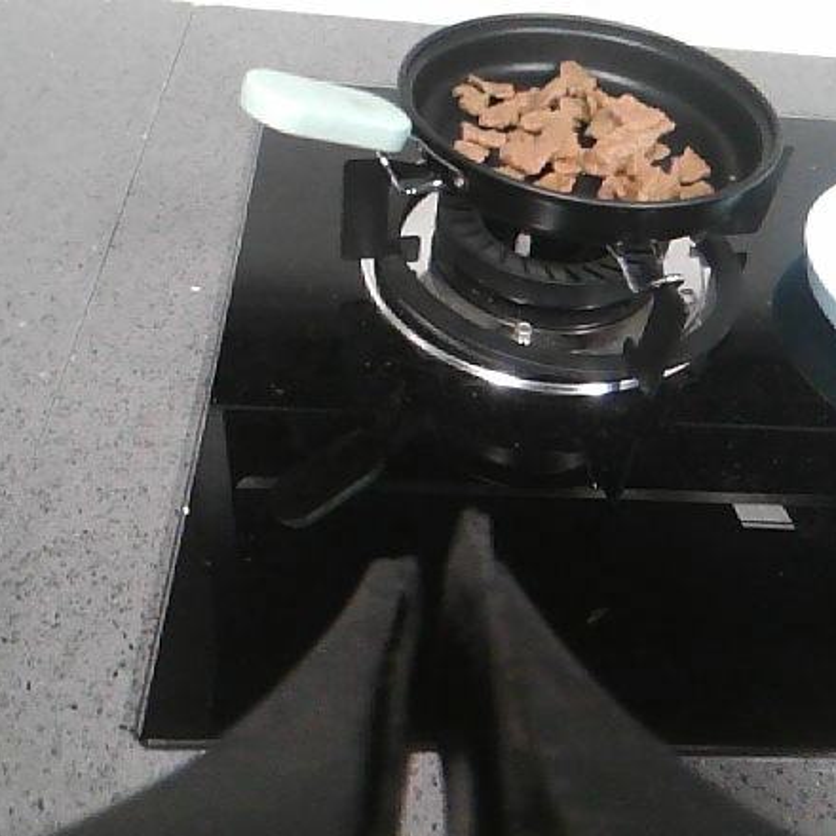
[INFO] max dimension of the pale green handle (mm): 61
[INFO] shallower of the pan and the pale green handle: pale green handle
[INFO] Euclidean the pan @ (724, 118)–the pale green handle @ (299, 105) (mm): 213
